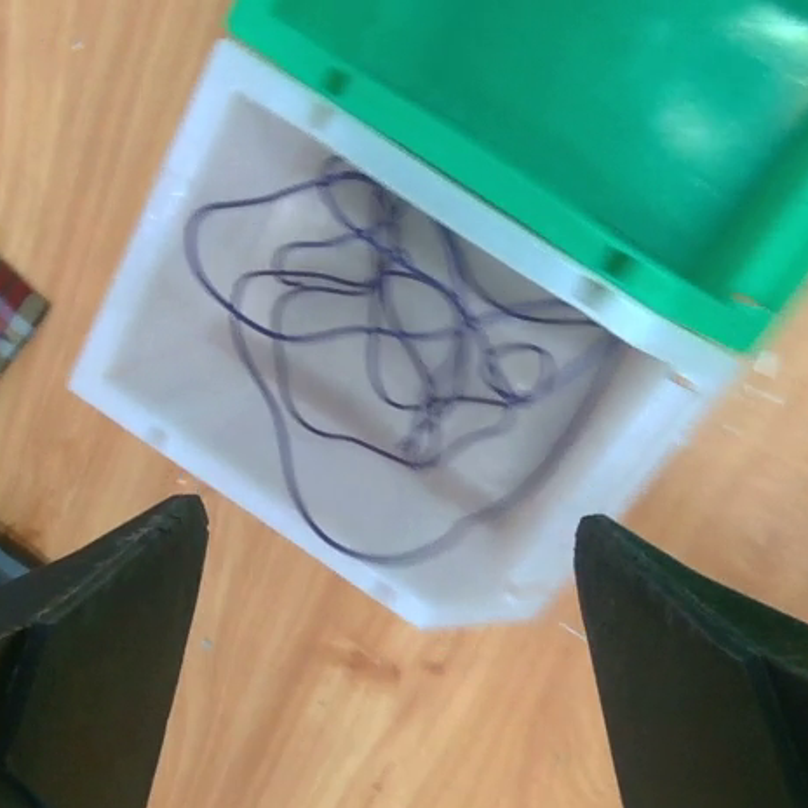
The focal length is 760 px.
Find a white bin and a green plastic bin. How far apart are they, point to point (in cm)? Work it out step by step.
White bin: pixel (159, 375), depth ~ 25.7 cm
Green plastic bin: pixel (683, 131), depth ~ 25.1 cm
Offset across the image ~ 19.5 cm
Depth offset = 25.7 - 25.1 = 0.6 cm
Straight-line distance = sqrt(offset across the image**2 + depth offset**2) = sqrt(19.5**2 + 0.6**2) = 19.5 cm
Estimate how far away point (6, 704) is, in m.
0.07
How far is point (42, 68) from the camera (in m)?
0.30
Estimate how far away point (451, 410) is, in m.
0.30
